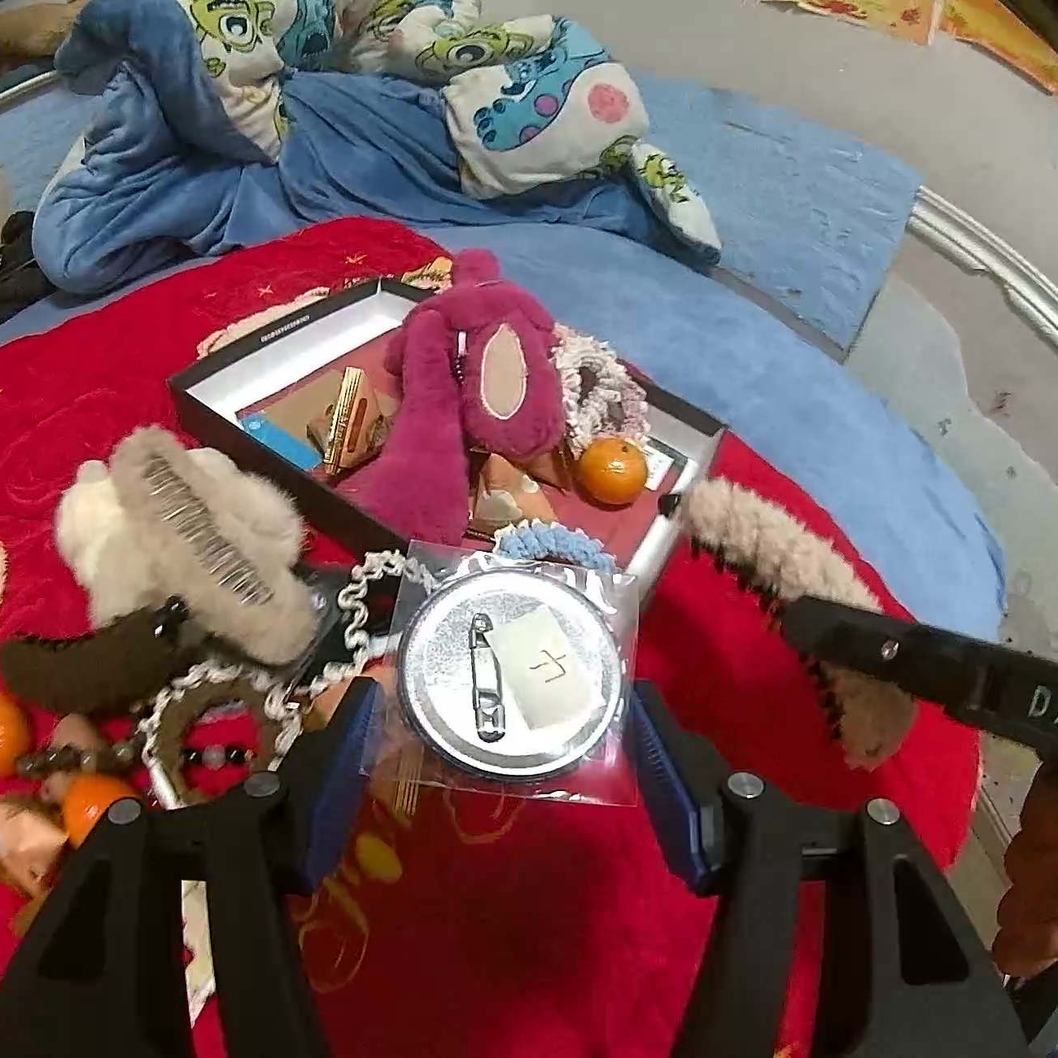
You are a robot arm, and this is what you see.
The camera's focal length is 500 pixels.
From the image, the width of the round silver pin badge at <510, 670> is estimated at 52 millimeters.
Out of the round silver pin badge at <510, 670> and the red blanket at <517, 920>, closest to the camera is the round silver pin badge.
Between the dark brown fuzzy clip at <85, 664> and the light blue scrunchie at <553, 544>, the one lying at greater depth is the light blue scrunchie.
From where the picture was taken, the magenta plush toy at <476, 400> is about 235 millimeters away.
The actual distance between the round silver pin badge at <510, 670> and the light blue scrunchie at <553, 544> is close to 135 millimeters.
